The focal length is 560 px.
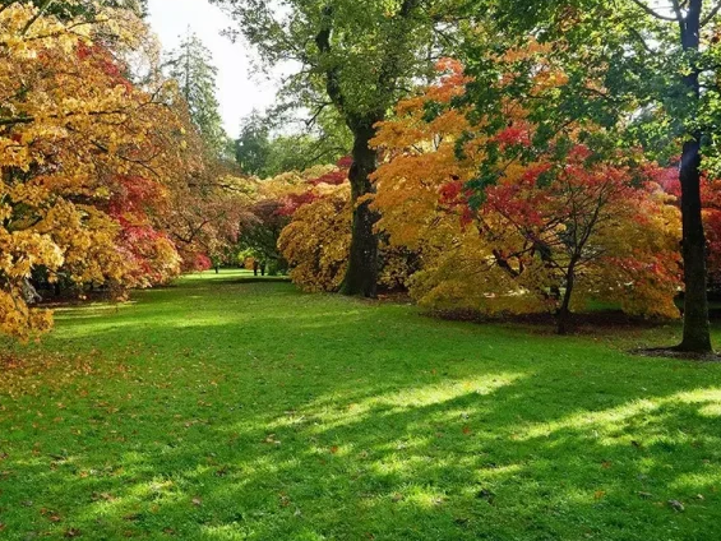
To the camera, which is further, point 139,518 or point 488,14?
point 488,14

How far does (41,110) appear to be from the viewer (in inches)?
262

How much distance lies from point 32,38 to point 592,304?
1781 centimetres

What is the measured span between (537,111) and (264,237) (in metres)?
24.7

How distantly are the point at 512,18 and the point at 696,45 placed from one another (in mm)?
3599

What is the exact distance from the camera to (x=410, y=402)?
23.6ft

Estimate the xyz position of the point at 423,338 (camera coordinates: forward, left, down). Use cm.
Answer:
(1173, -132, 144)

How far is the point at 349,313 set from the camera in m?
15.6

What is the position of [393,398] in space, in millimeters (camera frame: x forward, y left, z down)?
(7355, -438, 1695)

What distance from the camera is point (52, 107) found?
6.93m

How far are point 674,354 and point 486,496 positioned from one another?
778cm

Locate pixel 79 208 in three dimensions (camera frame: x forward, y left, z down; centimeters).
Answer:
(1034, 523, -115)

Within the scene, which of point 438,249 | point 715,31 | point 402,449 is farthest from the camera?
point 438,249

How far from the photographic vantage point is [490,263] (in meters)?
13.9

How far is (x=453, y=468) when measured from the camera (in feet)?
16.9

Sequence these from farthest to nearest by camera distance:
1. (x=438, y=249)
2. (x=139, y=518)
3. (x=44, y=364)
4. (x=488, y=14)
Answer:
(x=438, y=249)
(x=488, y=14)
(x=44, y=364)
(x=139, y=518)

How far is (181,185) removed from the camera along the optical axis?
13842 mm

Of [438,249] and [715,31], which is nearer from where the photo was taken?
[715,31]

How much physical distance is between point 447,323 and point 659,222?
17.6 ft

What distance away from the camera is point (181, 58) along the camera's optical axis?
1730 inches

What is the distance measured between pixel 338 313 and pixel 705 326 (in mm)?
8728

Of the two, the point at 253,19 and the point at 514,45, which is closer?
the point at 514,45

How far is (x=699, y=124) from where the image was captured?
793 cm
